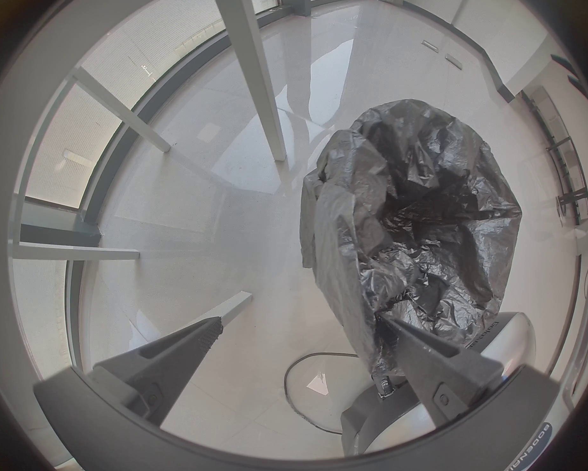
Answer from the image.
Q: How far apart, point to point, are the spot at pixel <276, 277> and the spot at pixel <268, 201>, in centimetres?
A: It's about 16.6 centimetres.
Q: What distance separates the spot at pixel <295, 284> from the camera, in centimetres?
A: Around 33.9 centimetres.
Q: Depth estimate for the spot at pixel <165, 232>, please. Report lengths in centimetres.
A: Roughly 37.0 centimetres.
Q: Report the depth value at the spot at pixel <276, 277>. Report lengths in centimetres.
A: Looks like 34.3 centimetres.
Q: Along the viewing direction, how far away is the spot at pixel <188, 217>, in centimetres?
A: It's about 36.9 centimetres away.
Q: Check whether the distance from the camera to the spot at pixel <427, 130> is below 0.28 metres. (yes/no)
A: yes
